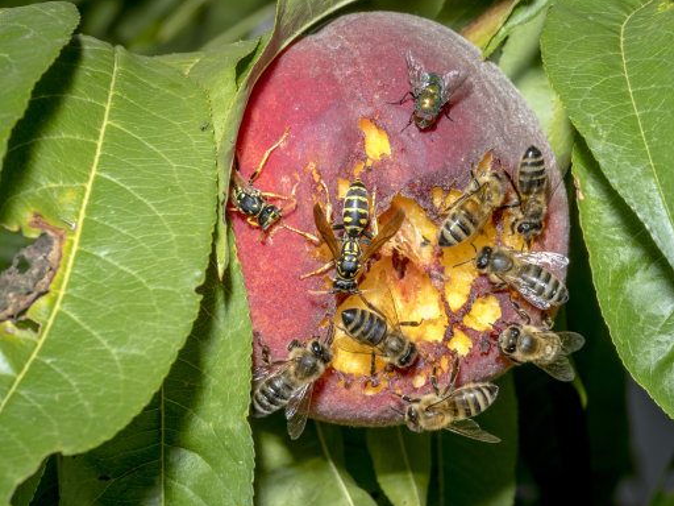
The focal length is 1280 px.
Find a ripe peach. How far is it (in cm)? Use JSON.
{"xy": [396, 174], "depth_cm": 18.6}
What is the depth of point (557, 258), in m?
0.202
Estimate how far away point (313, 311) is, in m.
0.188
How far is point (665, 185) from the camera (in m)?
0.164
